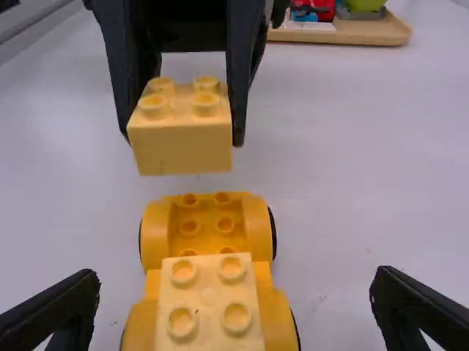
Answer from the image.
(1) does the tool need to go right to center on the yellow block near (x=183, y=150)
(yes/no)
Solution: No.
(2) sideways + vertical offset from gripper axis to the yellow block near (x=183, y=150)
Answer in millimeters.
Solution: 17 millimeters left and 41 millimeters up.
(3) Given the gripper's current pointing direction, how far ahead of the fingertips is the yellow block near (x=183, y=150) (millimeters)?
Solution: Roughly 16 millimeters.
